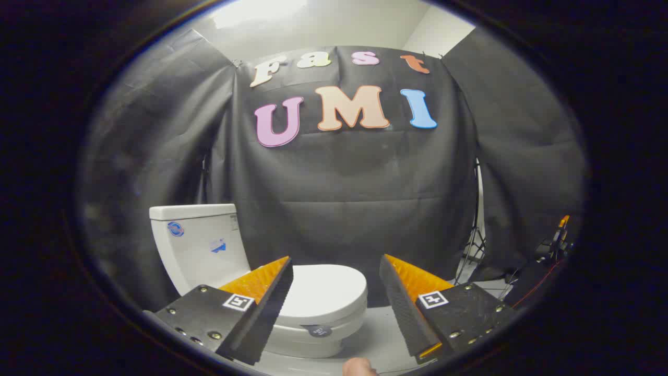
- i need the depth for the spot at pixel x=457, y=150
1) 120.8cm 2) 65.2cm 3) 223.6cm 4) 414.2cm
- 2)
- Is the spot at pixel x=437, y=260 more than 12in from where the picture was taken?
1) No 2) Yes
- 2)
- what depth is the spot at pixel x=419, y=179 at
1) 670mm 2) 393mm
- 1)
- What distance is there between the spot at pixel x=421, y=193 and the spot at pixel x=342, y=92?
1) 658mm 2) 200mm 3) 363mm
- 1)
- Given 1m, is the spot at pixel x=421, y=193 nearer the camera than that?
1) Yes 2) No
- 1)
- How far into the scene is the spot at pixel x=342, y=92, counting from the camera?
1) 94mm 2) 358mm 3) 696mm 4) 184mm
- 3)
